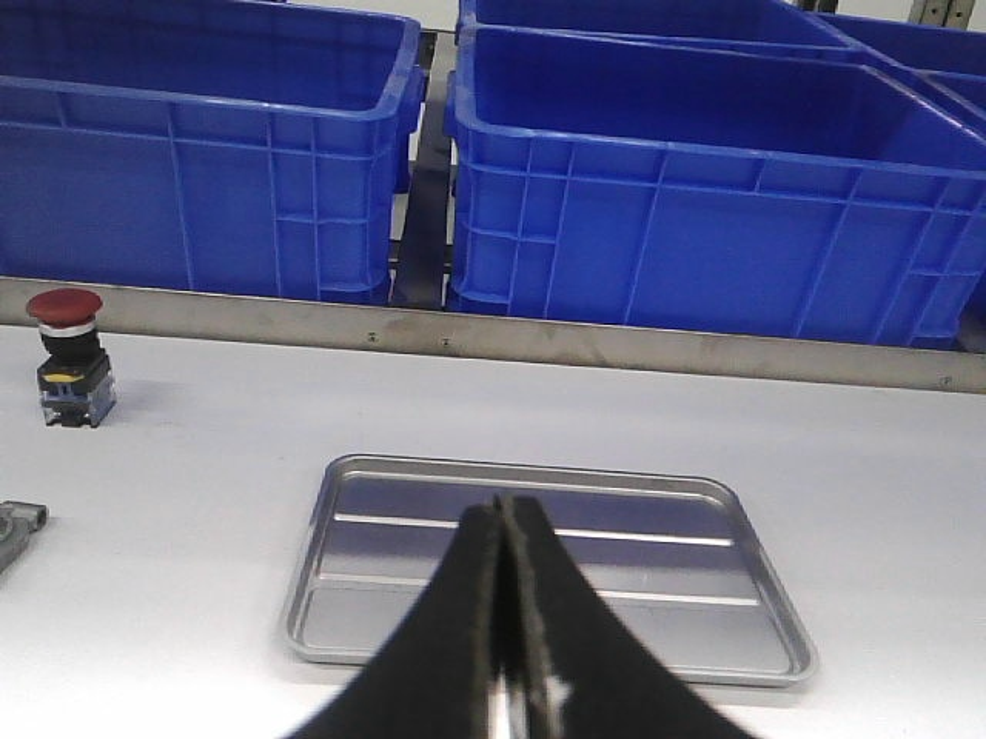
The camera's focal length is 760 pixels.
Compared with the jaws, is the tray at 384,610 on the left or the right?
left
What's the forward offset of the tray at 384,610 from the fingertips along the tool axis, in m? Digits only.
0.186
